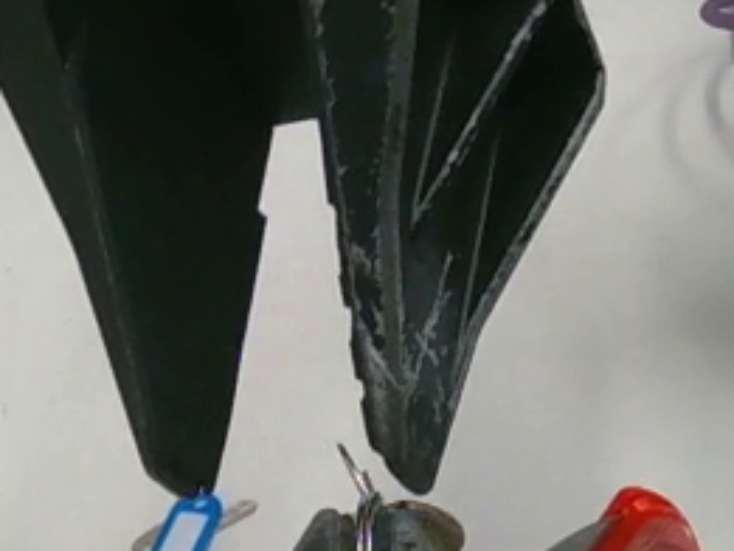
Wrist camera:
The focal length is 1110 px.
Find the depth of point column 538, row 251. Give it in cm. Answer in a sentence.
The estimated depth of point column 538, row 251 from the camera is 50.9 cm.
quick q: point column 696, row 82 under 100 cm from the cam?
Yes
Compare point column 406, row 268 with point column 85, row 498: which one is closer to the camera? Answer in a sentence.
Comparing how far point column 406, row 268 and point column 85, row 498 are from the camera, the nearer is point column 406, row 268.
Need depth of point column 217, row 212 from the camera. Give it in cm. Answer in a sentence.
As far as I can tell, point column 217, row 212 is 18.9 cm from the camera.
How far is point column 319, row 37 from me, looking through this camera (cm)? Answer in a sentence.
As far as I can tell, point column 319, row 37 is 14.3 cm from the camera.
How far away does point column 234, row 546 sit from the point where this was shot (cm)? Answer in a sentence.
As far as I can tell, point column 234, row 546 is 43.3 cm from the camera.
